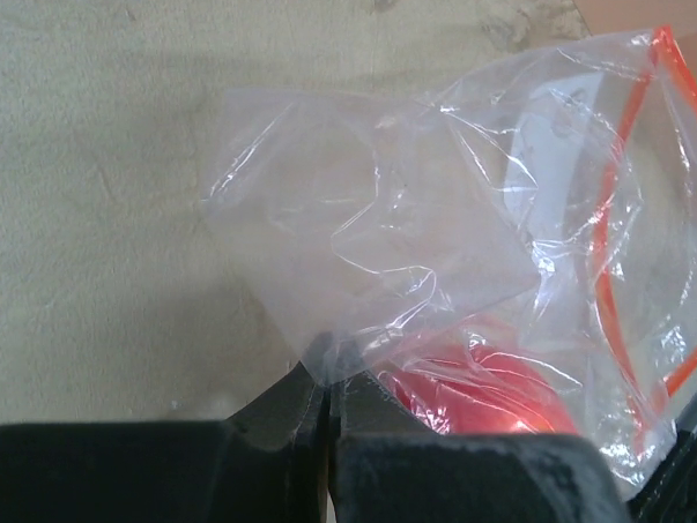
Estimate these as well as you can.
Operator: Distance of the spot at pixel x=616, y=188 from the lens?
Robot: In camera coordinates, the spot at pixel x=616, y=188 has a depth of 13.5 in.
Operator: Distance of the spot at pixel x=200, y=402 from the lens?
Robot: In camera coordinates, the spot at pixel x=200, y=402 has a depth of 5.8 in.
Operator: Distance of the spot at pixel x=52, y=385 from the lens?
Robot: In camera coordinates, the spot at pixel x=52, y=385 has a depth of 4.8 in.
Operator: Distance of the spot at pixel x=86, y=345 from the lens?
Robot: In camera coordinates, the spot at pixel x=86, y=345 has a depth of 5.0 in.
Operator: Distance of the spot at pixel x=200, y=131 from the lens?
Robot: In camera coordinates, the spot at pixel x=200, y=131 has a depth of 5.7 in.
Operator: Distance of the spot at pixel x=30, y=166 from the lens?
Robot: In camera coordinates, the spot at pixel x=30, y=166 has a depth of 4.7 in.
